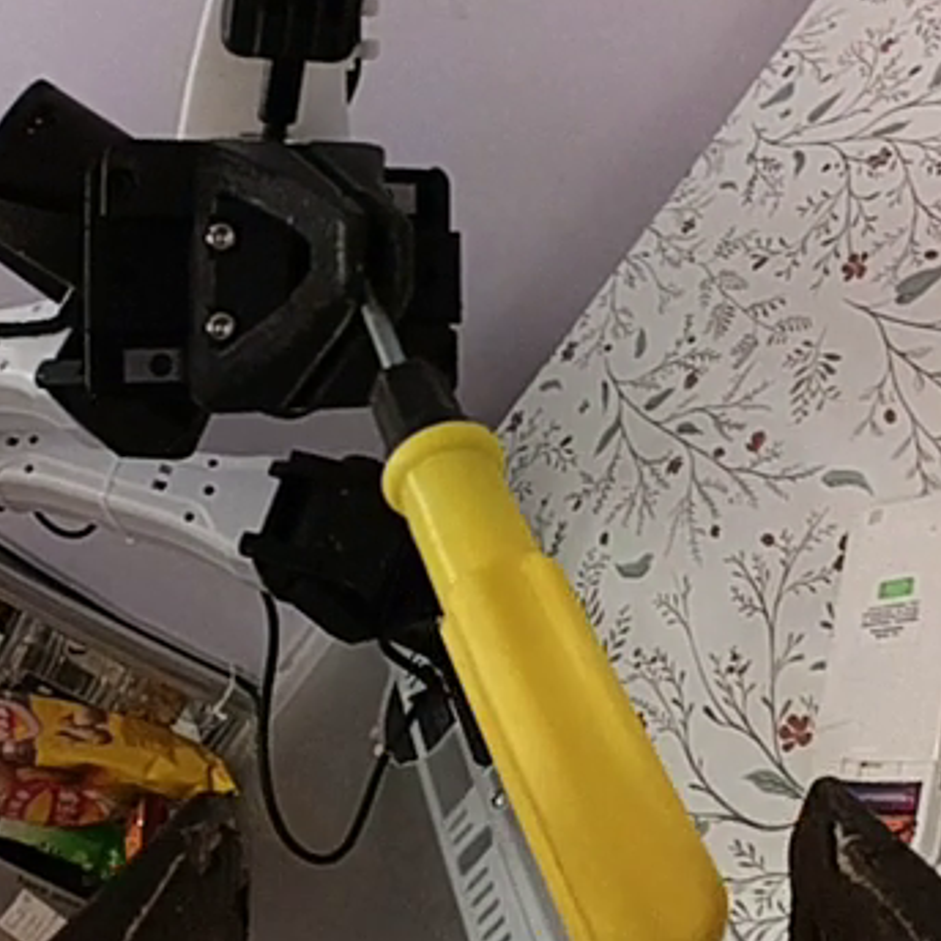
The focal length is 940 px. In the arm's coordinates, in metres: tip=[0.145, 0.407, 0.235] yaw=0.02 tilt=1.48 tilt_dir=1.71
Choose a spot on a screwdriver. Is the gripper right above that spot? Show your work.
Screwdriver: pixel (635, 882)
Spot straight below the gripper: (558, 850)
Error right in the image ≈ 0.006 m
Error up in the image ≈ -0.005 m
Image right, in the arm's axes = (cos(yaw), sin(yaw)) = (cos(0.02), sin(0.02)) = (1.000, 0.020)
Image up, in the arm's axes = (-sin(yaw), cos(yaw)) = (-0.020, 1.000)
Move = error right * image right + error up * image up = 0.006 * (1.000, 0.020) + (-0.005) * (-0.020, 1.000) = (0.006, -0.005) m
Goal = tip + move = (0.145, 0.407) + (0.006, -0.005) = (0.151, 0.402) m
Length of the move = sqrt(0.006^2 + (-0.005)^2) = 0.008 m
Lined up (within 0.02 m)? 0.008 < 0.02, so yes
